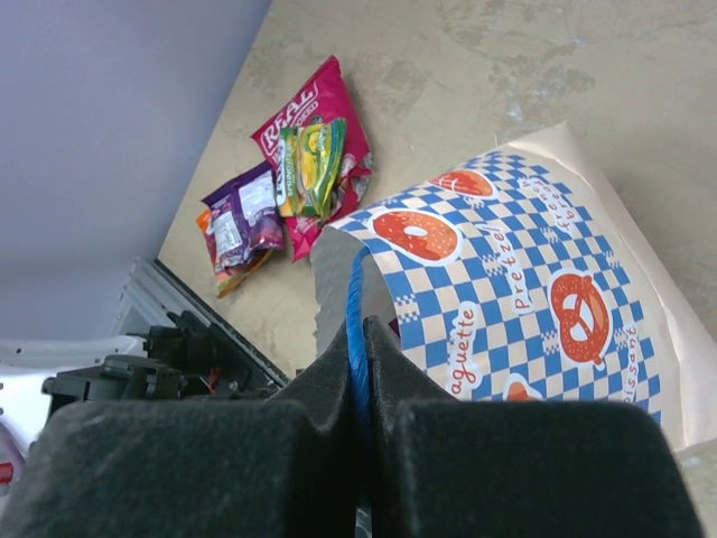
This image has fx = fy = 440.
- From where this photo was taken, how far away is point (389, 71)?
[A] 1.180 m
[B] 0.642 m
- B
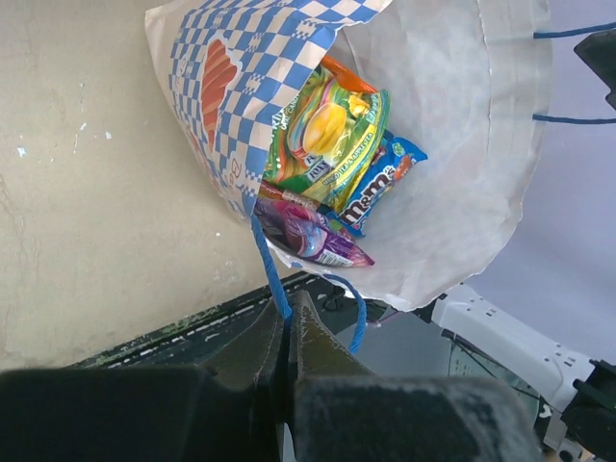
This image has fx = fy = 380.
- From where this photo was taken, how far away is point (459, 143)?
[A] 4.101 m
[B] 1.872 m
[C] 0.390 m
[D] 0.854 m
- C
